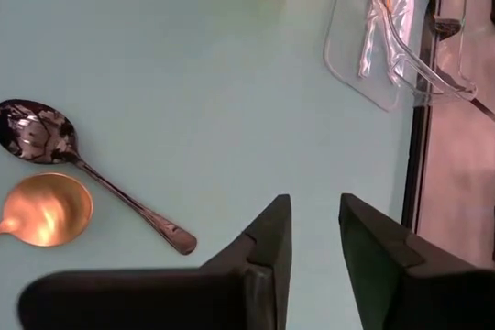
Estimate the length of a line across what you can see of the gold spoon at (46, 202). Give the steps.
Actual size ≈ 4.7 cm
Opposite edges: (36, 245), (54, 173)
Size in the image = √((54 - 36)² + (245 - 173)²) = 74 px
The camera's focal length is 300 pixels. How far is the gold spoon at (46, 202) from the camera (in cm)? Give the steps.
Depth = focal length · actual size / size in the image = 300 · 4.7 / 74 = 19.1 cm
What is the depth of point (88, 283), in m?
0.036
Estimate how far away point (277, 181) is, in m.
0.312
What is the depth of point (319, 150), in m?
0.348
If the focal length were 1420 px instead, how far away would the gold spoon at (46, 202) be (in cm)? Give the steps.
Depth = focal length · actual size / size in the image = 1420 · 4.7 / 74 = 90.2 cm
